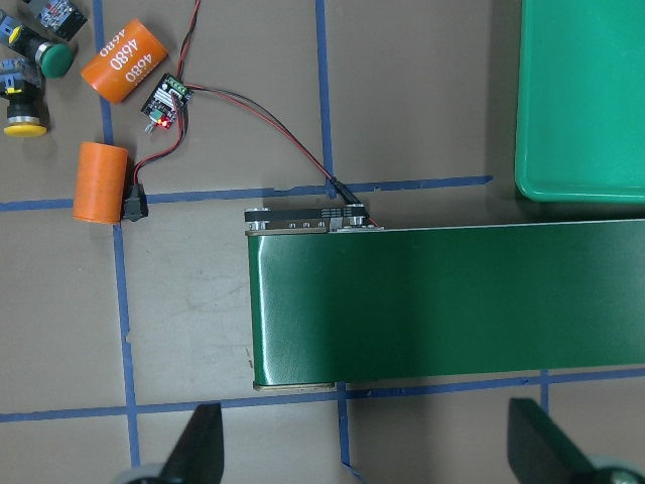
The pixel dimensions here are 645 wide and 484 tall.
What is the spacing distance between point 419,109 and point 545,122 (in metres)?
0.14

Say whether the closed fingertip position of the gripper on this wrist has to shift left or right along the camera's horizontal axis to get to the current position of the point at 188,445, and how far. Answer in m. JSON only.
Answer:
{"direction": "left", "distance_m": 0.047}

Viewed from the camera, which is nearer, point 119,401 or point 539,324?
point 539,324

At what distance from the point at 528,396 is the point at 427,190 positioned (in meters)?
0.27

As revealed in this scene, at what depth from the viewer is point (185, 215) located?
524mm

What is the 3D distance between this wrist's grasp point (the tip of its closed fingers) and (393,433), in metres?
0.43

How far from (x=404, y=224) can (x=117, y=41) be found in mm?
361

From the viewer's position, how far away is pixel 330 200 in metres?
0.53

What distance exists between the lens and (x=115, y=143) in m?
0.52

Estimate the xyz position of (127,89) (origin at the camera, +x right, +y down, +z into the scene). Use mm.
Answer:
(-213, -162, 497)

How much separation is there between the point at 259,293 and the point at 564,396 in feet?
1.27

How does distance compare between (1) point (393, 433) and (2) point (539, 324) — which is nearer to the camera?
(2) point (539, 324)

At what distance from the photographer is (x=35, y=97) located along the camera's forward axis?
0.50 m

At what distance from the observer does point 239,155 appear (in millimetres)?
522

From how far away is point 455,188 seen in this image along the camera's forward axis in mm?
535

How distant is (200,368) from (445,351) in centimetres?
27.6

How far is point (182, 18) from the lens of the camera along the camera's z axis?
0.51m

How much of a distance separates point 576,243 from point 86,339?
0.54 metres

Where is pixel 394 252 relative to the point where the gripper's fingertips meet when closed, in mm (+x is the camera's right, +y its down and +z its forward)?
(55, -47, 300)

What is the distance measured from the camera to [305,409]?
0.54 metres

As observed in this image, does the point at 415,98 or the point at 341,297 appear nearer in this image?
the point at 341,297

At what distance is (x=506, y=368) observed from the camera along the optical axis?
47.3 centimetres

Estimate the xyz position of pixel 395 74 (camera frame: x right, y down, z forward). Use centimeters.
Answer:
(7.7, -18.8, 52.4)

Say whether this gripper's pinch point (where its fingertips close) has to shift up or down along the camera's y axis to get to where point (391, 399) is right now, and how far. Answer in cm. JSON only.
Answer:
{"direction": "down", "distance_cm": 12.7}

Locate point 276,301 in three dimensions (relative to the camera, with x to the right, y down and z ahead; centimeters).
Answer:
(-5.0, 6.0, 45.8)
